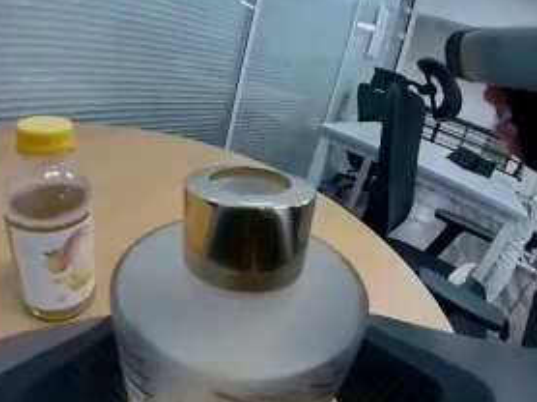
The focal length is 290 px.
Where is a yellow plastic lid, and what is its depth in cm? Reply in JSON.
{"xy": [37, 136], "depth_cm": 17.1}
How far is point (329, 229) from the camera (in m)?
0.488
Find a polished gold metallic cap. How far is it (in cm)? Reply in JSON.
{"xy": [244, 215], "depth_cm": 5.0}
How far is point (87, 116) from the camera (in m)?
0.794
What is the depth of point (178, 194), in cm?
49.1
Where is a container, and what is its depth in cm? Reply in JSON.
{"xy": [47, 194], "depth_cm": 18.7}
